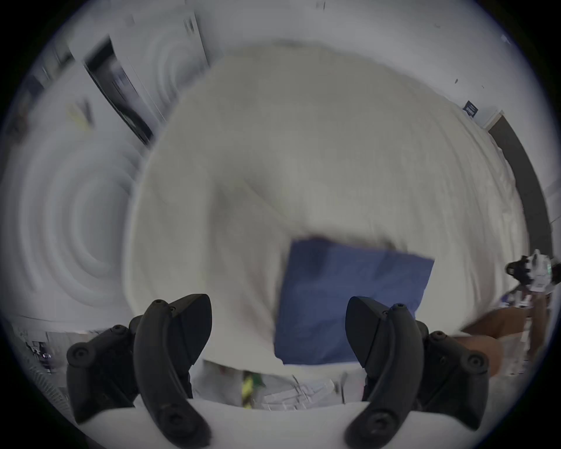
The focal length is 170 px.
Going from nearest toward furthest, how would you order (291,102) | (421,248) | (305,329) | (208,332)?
1. (208,332)
2. (305,329)
3. (421,248)
4. (291,102)

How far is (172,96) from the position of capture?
34.6cm

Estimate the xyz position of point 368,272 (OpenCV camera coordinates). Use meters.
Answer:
(0.132, 0.072, 0.221)

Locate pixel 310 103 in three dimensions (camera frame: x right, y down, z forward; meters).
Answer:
(0.068, -0.278, 0.310)

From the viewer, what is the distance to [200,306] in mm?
86

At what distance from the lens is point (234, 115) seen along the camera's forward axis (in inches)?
11.85

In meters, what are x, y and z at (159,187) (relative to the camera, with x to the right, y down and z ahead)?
(-0.241, -0.075, 0.268)

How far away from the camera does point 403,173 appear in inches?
10.58

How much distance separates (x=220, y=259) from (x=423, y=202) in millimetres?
394

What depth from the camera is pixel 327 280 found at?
21.9cm

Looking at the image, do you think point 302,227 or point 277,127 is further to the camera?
point 277,127

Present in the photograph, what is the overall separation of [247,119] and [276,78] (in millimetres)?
197

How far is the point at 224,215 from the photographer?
0.252m

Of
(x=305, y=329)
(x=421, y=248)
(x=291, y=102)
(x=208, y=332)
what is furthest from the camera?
(x=291, y=102)

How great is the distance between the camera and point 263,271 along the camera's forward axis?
232mm

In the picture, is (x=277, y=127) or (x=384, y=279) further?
(x=277, y=127)

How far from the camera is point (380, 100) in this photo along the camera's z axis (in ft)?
1.084

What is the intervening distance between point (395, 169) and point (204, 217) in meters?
0.370

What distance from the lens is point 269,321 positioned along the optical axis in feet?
0.703

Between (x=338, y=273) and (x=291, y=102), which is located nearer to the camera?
(x=338, y=273)

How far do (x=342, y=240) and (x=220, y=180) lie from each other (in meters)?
0.224

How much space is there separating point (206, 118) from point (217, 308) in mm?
384

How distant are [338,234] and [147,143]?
0.507 m
